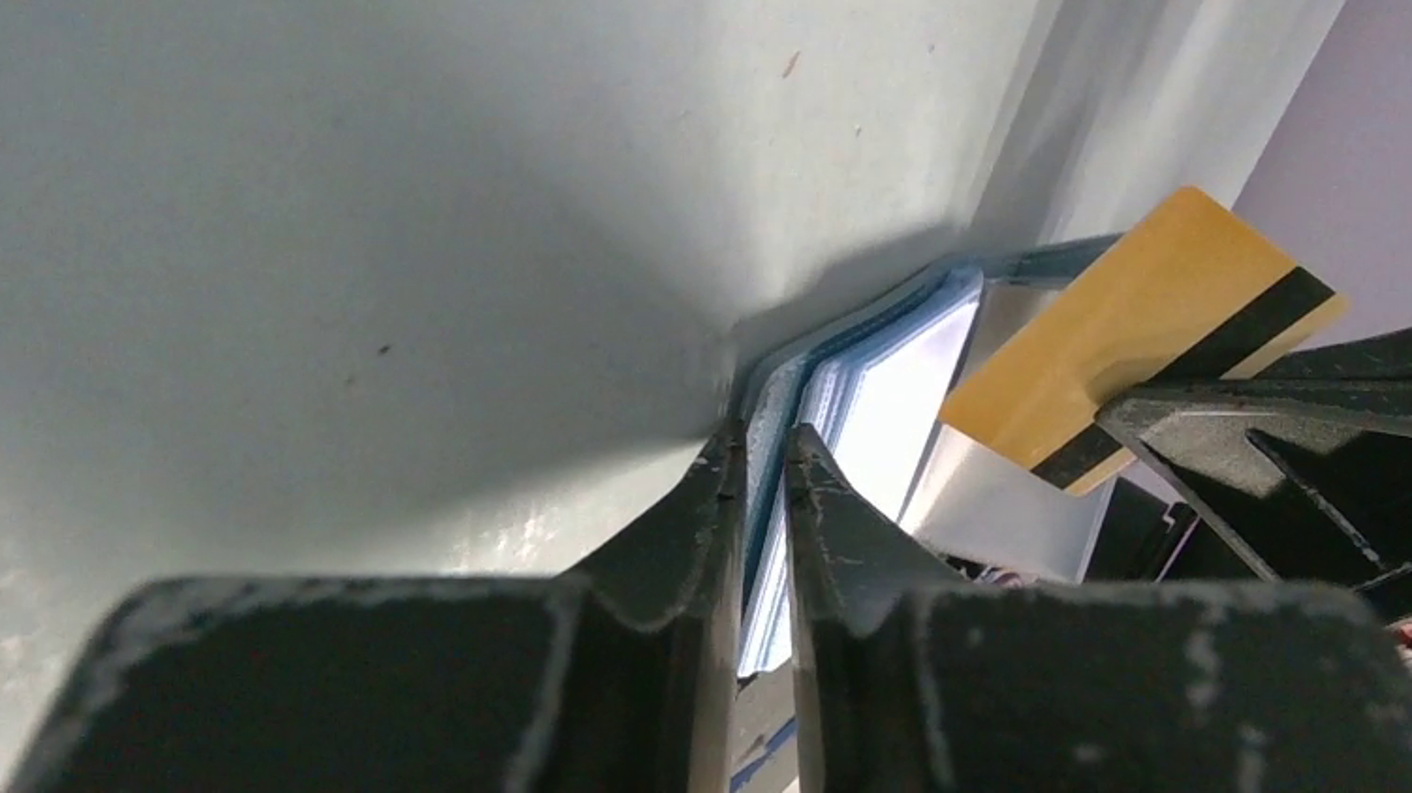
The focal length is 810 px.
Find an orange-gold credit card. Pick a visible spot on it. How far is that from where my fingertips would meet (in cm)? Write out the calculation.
Where the fingertips would meet: at (766, 447), depth: about 14.9 cm
Orange-gold credit card: at (1192, 303), depth: about 18.8 cm
Forward = object depth - fingertip depth = 18.8 - 14.9 = 3.9 cm
Right of the fingertips: about 9.9 cm
Down from the fingertips: about -2.8 cm
Straight-line distance = sqrt(forward^2 + right^2 + down^2) = sqrt(3.9^2 + 9.9^2 + (-2.8)^2) = 11.0 cm
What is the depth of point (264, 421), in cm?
7.9
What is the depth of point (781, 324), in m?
0.151
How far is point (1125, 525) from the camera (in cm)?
40.9
